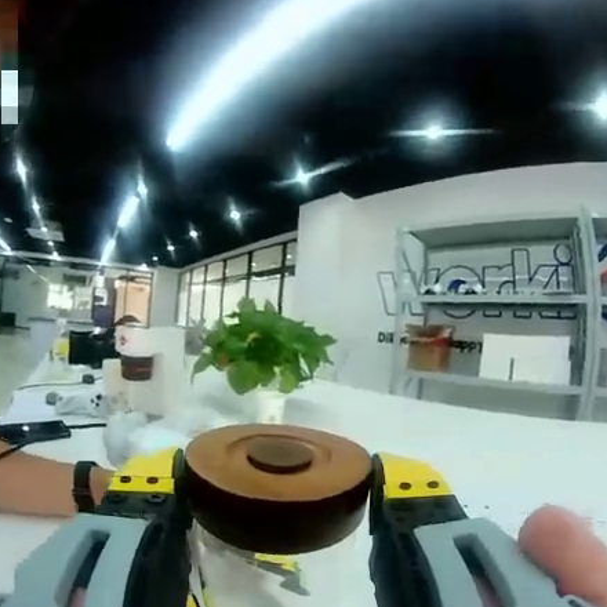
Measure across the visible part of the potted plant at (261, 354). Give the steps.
Actual size ≈ 27.7 cm
Edges: (216, 323), (302, 382)
Apparent size = √((302 − 216)² + (382 − 323)²) = 104 px
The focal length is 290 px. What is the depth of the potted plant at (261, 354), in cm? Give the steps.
Depth = focal length × actual size / apparent size = 290 × 27.7 / 104 = 77.2 cm
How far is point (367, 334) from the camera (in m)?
3.017
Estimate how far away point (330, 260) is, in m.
3.280
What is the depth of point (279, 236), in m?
4.914
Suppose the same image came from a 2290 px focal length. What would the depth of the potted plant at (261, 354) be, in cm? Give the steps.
Depth = focal length × actual size / apparent size = 2290 × 27.7 / 104 = 609.9 cm
